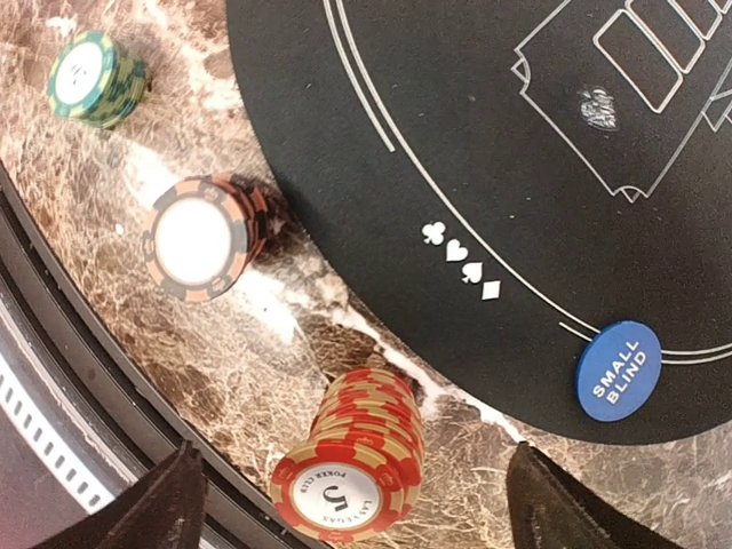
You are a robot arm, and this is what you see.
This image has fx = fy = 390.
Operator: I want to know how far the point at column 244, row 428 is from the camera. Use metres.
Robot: The point at column 244, row 428 sits about 0.167 metres away.
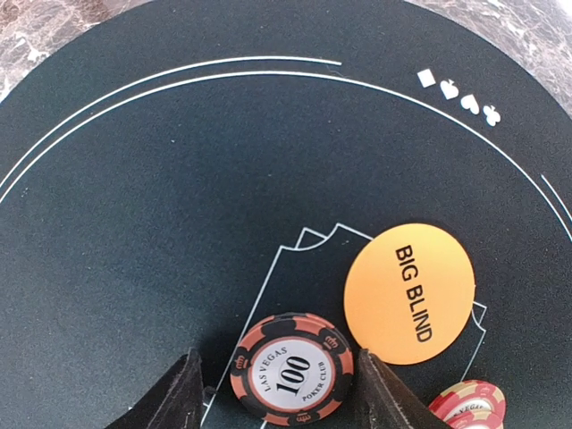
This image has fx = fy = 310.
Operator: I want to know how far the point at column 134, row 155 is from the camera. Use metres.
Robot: The point at column 134, row 155 sits about 0.104 metres away.
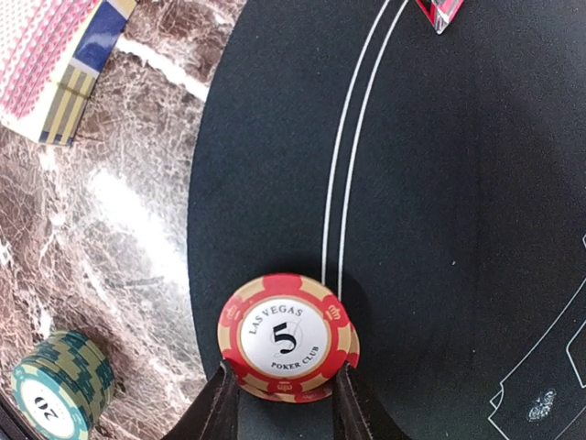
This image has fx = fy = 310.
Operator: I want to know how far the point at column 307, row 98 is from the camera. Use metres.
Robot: The point at column 307, row 98 sits about 0.095 metres away.
